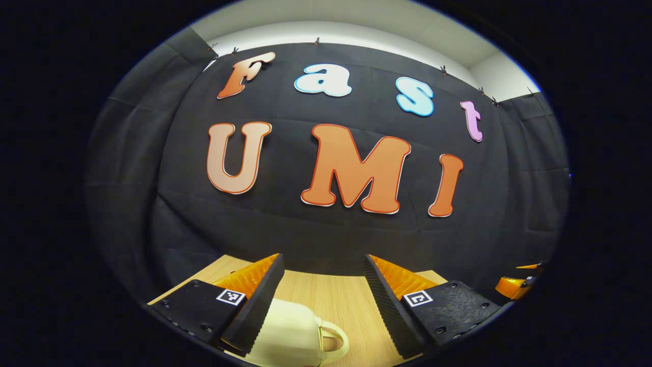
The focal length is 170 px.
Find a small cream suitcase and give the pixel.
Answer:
(293,333)

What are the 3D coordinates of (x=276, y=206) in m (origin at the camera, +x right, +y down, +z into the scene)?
(-0.112, 0.053, 0.361)

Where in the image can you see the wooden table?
[335,295]

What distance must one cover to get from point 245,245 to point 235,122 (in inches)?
15.83

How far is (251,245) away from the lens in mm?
412

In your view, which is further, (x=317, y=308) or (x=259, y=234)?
(x=259, y=234)

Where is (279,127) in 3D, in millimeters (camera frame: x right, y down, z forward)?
(-100, -150, 333)

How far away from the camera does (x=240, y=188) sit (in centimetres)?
38.1

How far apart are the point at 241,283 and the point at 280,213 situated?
0.915ft

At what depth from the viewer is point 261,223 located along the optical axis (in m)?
0.38

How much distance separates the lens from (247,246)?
0.42 m

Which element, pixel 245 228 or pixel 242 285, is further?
pixel 245 228

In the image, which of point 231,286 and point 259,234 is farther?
point 259,234

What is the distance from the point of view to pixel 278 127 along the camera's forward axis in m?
0.33

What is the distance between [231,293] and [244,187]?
1.148 ft

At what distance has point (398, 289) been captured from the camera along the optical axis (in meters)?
0.08

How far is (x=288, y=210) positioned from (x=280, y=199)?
3.4 cm

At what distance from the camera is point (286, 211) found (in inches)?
14.14

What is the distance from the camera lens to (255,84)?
0.33m
